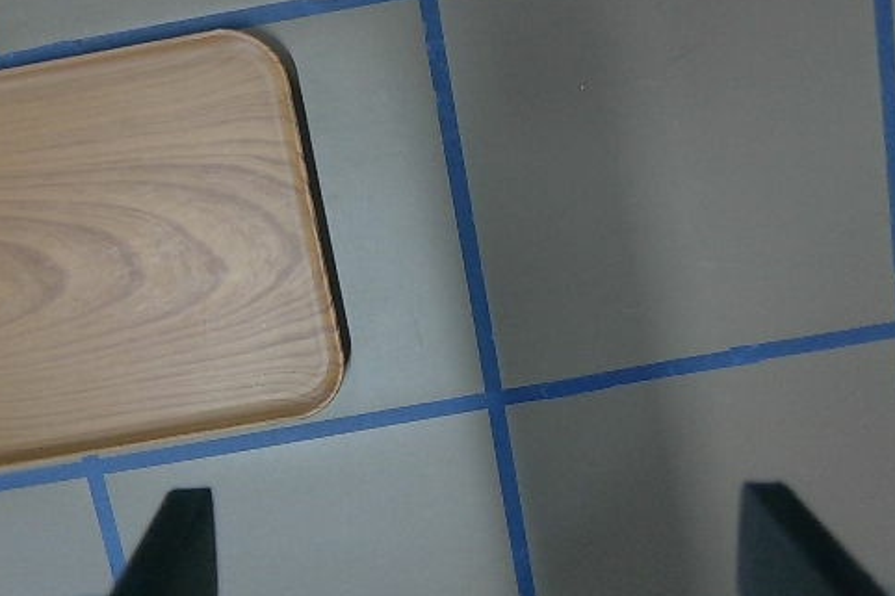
Measure the gap from the fingertips to the wooden tray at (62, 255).
[a] 387 millimetres
[b] 600 millimetres
[c] 250 millimetres
Answer: a
